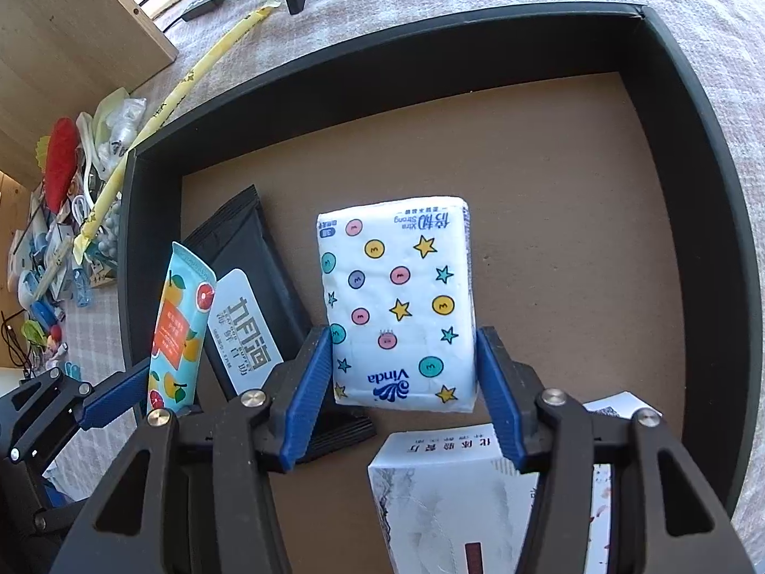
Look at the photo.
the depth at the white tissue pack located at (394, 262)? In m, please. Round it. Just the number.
0.11
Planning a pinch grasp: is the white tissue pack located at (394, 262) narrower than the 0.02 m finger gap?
no
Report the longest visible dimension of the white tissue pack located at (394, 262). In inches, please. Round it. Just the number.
3
